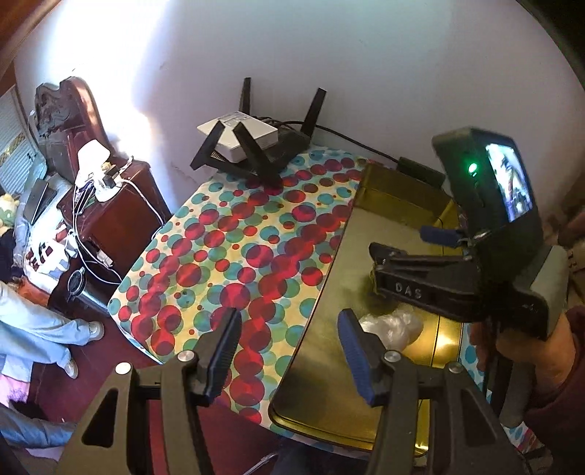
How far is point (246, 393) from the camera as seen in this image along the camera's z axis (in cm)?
18.6

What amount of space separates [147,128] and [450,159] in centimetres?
82.8

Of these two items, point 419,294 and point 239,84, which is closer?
point 419,294

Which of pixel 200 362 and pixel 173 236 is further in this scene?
pixel 173 236

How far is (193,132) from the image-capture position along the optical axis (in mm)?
519

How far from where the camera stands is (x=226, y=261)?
0.869 feet

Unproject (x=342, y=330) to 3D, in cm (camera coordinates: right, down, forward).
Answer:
(2.7, 4.0, 10.8)

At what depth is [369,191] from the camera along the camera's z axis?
32.9 centimetres

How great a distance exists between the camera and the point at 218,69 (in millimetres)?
344

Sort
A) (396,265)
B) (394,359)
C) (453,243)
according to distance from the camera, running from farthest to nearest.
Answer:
(453,243) → (396,265) → (394,359)

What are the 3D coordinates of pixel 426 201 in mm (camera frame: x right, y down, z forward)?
(214, -80, 297)

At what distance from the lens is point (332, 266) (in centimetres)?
25.9

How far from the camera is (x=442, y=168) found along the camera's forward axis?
13.14 inches

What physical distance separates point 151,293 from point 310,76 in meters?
0.426

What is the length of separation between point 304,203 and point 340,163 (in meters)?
0.126

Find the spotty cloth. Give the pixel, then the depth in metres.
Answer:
(234,255), 0.270 metres

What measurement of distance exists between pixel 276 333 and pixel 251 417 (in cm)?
9.4

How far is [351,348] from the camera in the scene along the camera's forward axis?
0.092 metres
